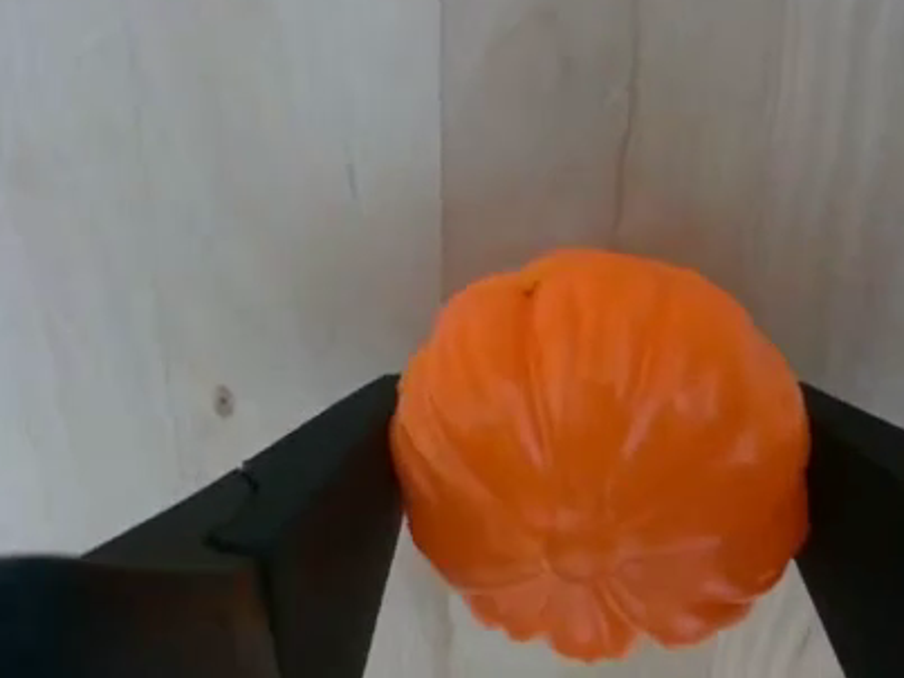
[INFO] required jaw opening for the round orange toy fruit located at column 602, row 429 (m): 0.046
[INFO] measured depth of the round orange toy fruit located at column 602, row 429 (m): 0.076
